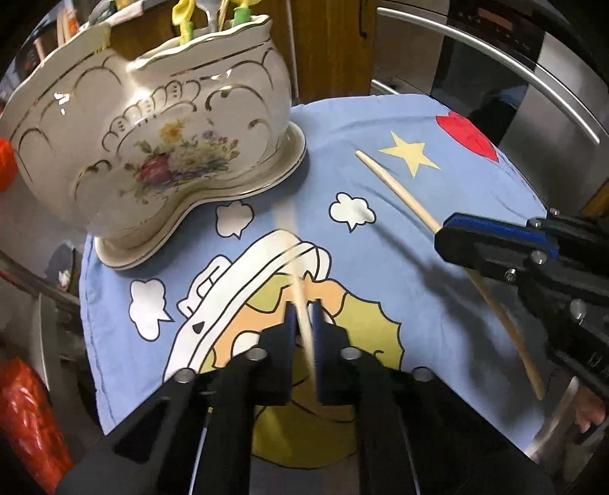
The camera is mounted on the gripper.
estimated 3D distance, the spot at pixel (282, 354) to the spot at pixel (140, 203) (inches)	4.3
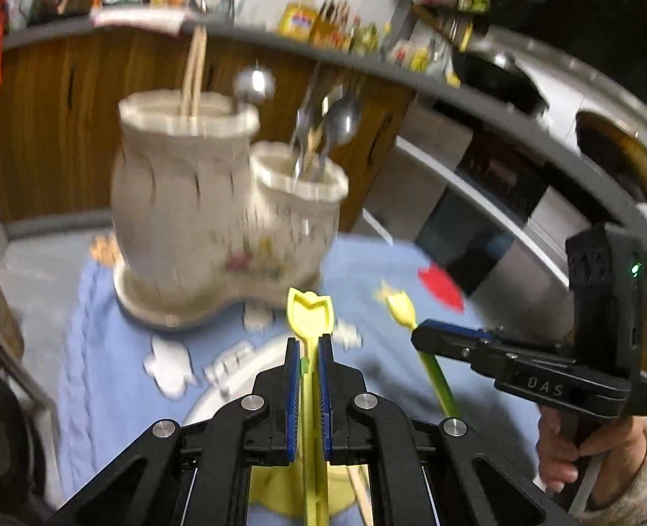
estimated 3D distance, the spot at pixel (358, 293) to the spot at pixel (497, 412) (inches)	8.1
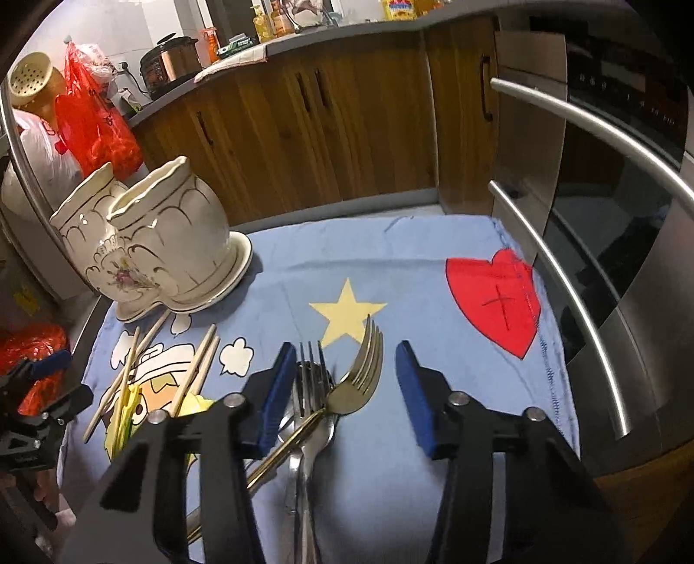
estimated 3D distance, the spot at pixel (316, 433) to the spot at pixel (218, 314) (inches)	5.2
